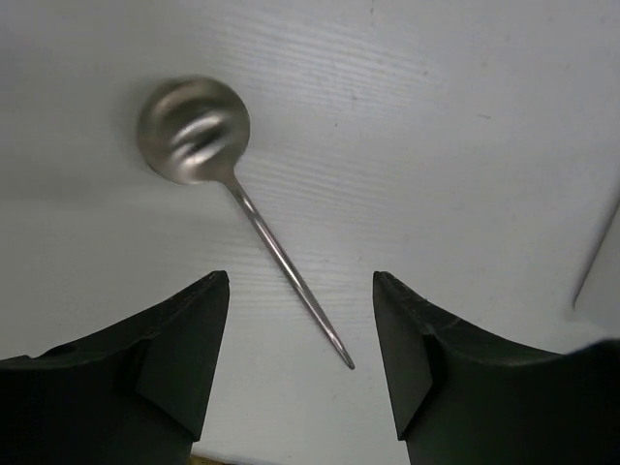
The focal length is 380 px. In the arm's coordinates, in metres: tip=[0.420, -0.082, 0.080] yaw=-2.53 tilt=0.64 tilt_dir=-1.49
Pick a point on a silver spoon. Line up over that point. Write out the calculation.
Silver spoon: at (195, 120)
Spot straight below the gripper: (259, 230)
Error right in the image ≈ -0.030 m
Error up in the image ≈ 0.059 m
Image right, in the arm's axes = (cos(yaw), sin(yaw)) = (cos(-2.53), sin(-2.53)) = (-0.819, -0.574)
Image up, in the arm's axes = (-sin(yaw), cos(yaw)) = (0.574, -0.819)
Move = error right × image right + error up × image up = -0.030 × (-0.819, -0.574) + 0.059 × (0.574, -0.819) = (0.058, -0.031) m
Goal = tip + move = (0.420, -0.082) + (0.058, -0.031) = (0.478, -0.113) m
Distance to move = √(0.058² + (-0.031)²) = 0.066 m
Already lined up (within 0.02 m)? 0.066 ≥ 0.02, so no
